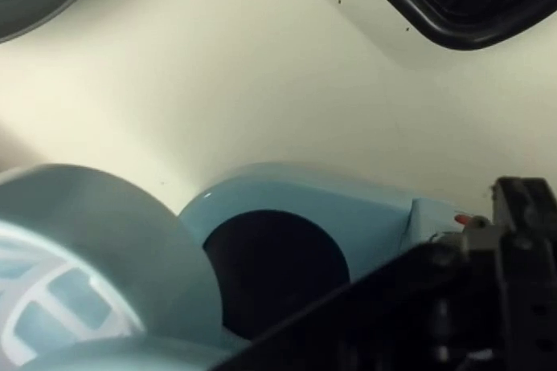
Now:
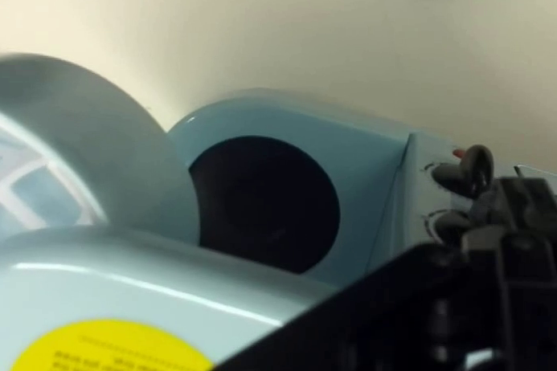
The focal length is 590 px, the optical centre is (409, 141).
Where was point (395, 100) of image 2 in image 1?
[398, 166]
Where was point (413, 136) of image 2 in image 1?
[416, 203]
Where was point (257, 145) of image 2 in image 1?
[268, 218]
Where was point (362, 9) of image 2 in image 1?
[363, 82]
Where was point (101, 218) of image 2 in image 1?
[134, 327]
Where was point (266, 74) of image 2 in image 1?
[274, 146]
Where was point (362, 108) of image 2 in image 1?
[367, 174]
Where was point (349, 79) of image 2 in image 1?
[353, 147]
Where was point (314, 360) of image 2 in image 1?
on the gripper
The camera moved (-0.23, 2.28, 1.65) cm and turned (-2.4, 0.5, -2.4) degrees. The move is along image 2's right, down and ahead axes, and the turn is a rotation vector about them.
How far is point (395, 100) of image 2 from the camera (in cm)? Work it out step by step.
In image 1: (398, 166)
Lens distortion: small
Without the rotation = (398, 166) rotated by (2.4, -0.5, 2.4) degrees = (392, 141)
Shift in y = 141 - 100 = 41 px
Pixels from centre = 141 - 141 = 0 px
Depth = (focal length * move down - pixels from centre * move ahead) / shift = (590 * 2.28 - 0 * 1.65) / 41 = (1345.2 - 0) / 41 = 1345.2 / 41 = 32.8 cm
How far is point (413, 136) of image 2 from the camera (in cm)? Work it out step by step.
In image 1: (416, 203)
Lens distortion: small
Without the rotation = (416, 203) rotated by (2.4, -0.5, 2.4) degrees = (409, 178)
Shift in y = 178 - 136 = 42 px
Pixels from centre = 178 - 141 = 37 px
Depth = (focal length * move down - pixels from centre * move ahead) / shift = (590 * 2.28 - 37 * 1.65) / 42 = (1345.2 - 61.05) / 42 = 1284.15 / 42 = 30.6 cm
